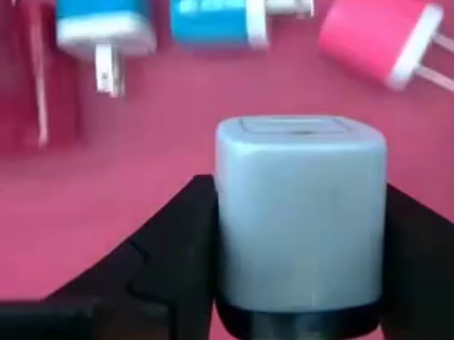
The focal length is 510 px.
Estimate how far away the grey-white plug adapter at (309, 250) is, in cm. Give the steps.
Physical size ≈ 2.7 cm
Edges: (219, 250), (384, 250)
Apparent size = 384 − 219 = 165 px
Depth = focal length × physical size ÷ apparent size = 510 × 2.7 ÷ 165 = 8.3 cm
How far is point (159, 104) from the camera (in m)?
0.209
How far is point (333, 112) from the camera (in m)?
0.201
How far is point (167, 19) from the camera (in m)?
0.212
